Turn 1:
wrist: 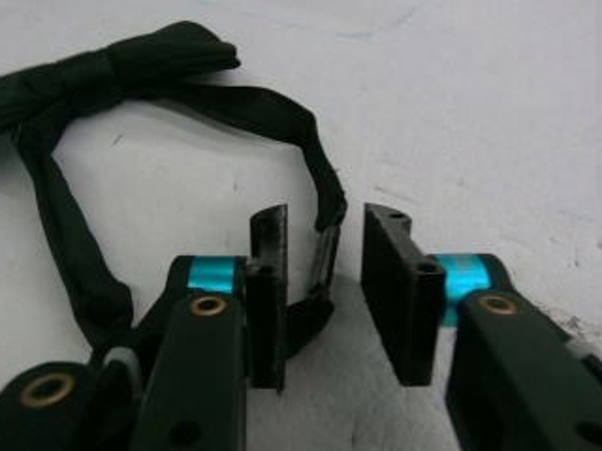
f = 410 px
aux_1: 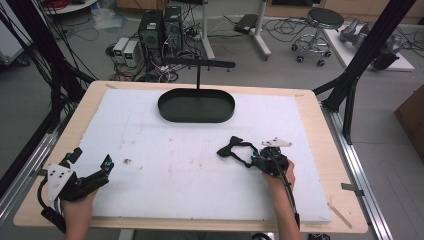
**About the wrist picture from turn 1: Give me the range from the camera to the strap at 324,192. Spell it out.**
eleven centimetres

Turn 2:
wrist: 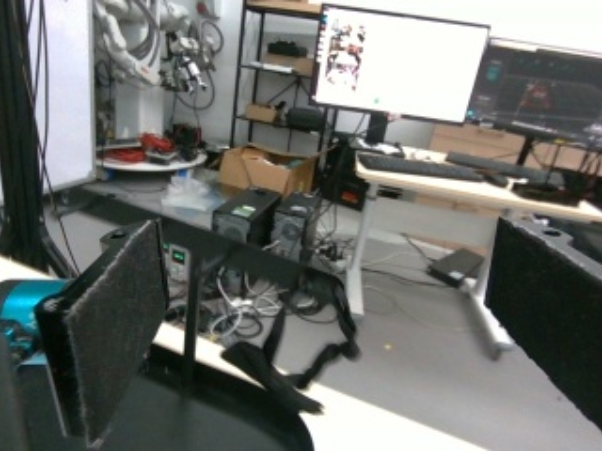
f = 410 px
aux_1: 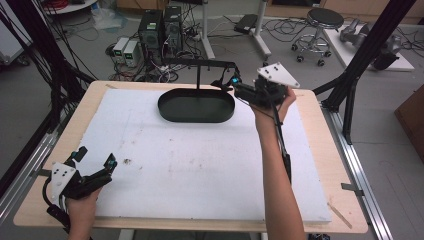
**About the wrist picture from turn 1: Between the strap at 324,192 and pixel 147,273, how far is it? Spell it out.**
five centimetres

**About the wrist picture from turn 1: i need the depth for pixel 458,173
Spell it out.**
thirteen centimetres

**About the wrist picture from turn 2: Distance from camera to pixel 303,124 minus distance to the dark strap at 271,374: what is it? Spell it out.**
two hundred sixty-five centimetres

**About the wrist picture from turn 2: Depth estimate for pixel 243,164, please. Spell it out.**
two hundred sixty-four centimetres

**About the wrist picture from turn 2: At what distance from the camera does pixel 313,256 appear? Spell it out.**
two hundred three centimetres

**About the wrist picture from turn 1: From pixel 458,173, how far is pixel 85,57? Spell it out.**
twelve centimetres

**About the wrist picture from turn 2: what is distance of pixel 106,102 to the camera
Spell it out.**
two hundred eighty-three centimetres

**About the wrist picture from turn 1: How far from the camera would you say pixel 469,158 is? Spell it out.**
thirteen centimetres

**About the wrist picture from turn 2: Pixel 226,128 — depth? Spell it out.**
three hundred thirty-eight centimetres

